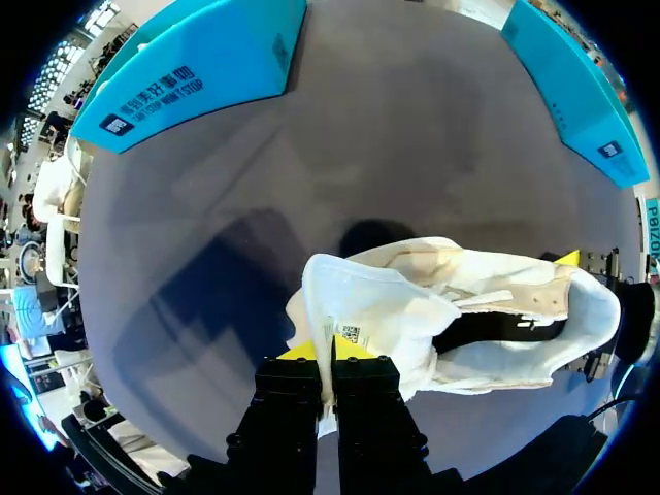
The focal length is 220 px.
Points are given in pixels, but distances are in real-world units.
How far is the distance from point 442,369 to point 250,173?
0.254 metres

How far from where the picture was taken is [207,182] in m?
0.204

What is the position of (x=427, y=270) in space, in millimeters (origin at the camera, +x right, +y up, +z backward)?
(76, -14, -156)

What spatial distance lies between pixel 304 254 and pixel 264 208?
5.8cm

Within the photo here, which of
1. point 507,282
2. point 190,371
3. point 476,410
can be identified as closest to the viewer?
point 507,282

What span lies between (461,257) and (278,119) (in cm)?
22.0

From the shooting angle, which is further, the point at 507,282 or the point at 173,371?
the point at 173,371

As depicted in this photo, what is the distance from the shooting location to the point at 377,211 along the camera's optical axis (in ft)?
0.595

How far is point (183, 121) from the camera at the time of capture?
21.1 centimetres

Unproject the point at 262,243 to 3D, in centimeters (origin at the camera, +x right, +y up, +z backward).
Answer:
(-6.0, 0.8, -19.4)

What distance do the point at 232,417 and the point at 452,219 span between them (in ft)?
1.095

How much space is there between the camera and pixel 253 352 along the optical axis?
0.636ft

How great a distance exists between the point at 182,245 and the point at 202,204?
5.3 centimetres

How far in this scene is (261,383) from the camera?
71 millimetres

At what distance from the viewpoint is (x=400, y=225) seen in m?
0.179

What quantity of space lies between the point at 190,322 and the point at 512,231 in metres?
0.362

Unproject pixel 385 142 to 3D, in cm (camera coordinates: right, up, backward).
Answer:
(5.3, 10.3, -18.2)

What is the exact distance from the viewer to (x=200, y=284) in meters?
0.203

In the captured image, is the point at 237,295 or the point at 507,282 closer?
the point at 507,282

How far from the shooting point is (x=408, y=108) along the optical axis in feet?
0.586

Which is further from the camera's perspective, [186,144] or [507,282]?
[186,144]

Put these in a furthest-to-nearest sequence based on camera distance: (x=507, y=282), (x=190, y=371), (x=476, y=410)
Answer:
(x=190, y=371), (x=476, y=410), (x=507, y=282)

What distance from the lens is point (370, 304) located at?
4.75 inches
